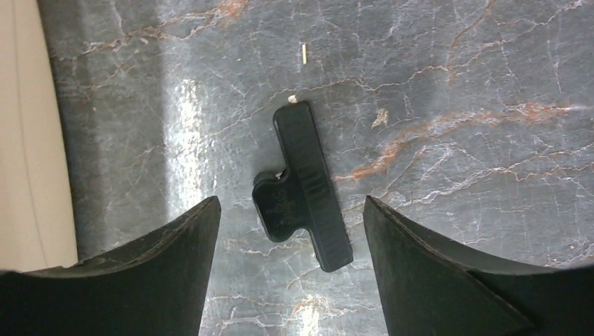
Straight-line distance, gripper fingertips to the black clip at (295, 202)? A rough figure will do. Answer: Measured at the fingertips, my distance to the black clip at (295, 202) is 0.02 m.
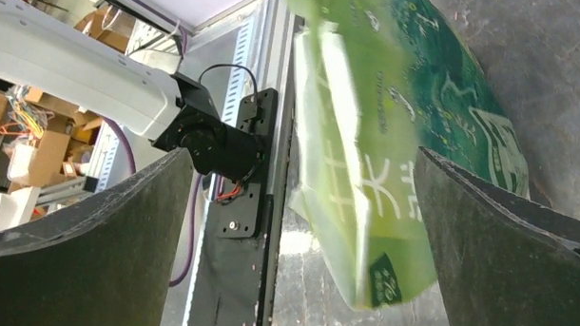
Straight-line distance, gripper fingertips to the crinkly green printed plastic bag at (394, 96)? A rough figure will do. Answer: Measured at the fingertips, my distance to the crinkly green printed plastic bag at (394, 96) is 0.07 m.
